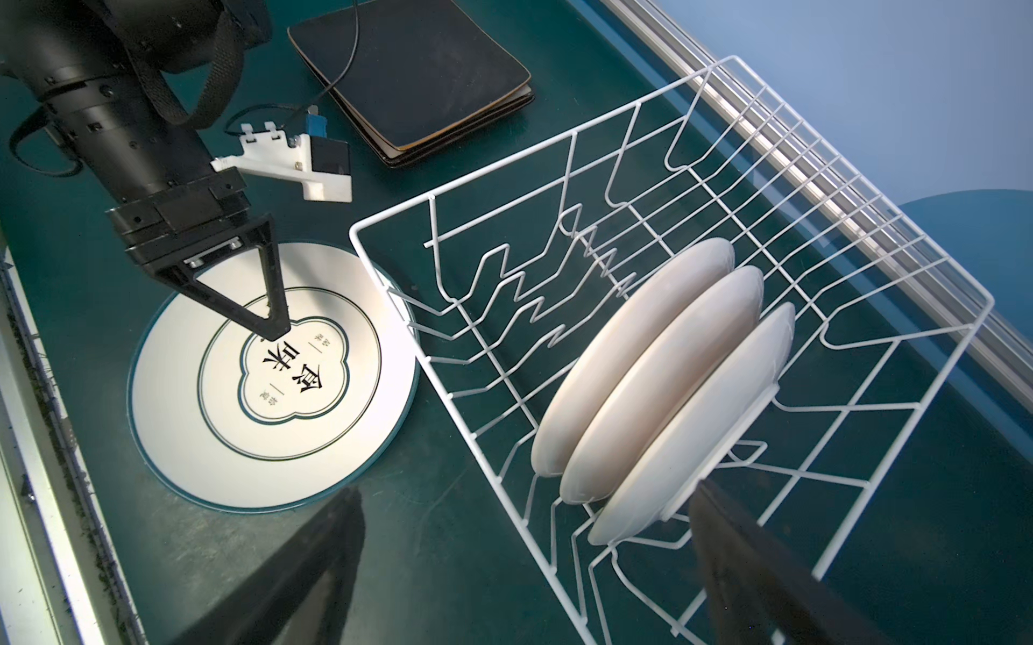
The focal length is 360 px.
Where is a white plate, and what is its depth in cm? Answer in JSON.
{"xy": [705, 263], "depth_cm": 20.1}
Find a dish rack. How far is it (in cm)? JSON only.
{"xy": [543, 236], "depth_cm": 40.2}
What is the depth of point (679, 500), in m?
0.21
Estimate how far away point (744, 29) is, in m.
0.44
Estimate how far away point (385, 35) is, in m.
0.43
